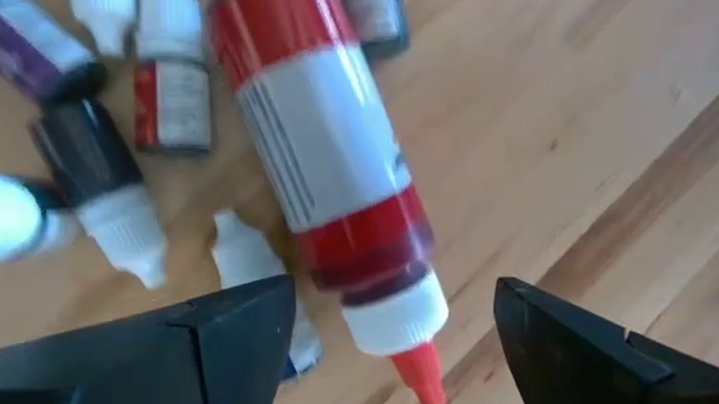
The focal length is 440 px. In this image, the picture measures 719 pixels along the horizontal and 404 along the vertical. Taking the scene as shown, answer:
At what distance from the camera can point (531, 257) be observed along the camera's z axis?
150 millimetres

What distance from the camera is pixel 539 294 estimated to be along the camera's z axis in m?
0.093

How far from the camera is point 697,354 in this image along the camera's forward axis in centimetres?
16.4

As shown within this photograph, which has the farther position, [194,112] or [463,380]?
[463,380]

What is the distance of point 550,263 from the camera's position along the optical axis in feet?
0.496

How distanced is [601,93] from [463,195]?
63 millimetres

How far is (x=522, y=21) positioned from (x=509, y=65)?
0.052 feet

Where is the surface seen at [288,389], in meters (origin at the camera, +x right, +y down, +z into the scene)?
(-0.022, 0.057, 0.132)

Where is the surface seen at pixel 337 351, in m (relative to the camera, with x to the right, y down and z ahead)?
(-0.007, 0.046, 0.135)

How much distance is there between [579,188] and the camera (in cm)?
15.4

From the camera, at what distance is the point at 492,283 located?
14.7cm

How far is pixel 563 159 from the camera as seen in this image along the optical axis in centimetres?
15.2

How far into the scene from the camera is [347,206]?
0.339 ft

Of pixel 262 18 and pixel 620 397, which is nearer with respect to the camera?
pixel 620 397

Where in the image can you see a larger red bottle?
(311, 135)

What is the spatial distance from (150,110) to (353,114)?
5.0 centimetres

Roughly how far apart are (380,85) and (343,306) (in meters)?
0.069

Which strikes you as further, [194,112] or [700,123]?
[700,123]
